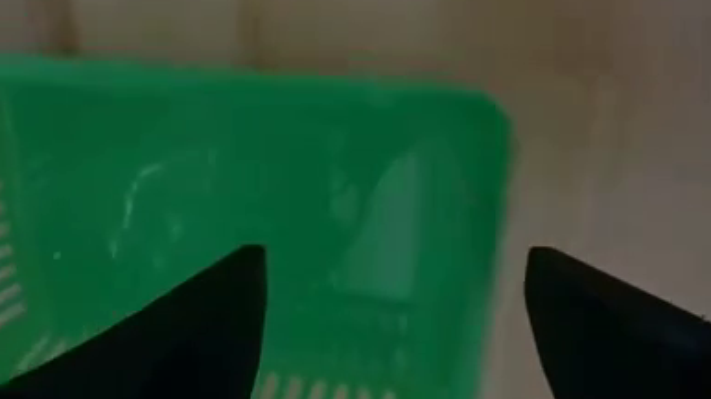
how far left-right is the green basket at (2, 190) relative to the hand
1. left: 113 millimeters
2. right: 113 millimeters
1.
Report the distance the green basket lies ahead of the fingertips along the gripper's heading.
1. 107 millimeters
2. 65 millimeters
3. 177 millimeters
2.
